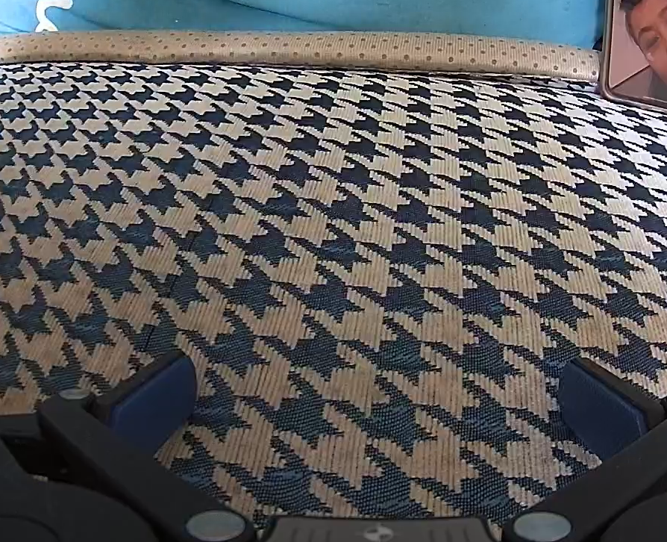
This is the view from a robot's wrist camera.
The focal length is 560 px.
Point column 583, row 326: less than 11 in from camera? Yep
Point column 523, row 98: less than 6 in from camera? Nope
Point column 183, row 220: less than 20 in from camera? Yep
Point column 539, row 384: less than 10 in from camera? Yep
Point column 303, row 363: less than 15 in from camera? Yep
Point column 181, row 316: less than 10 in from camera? Yep
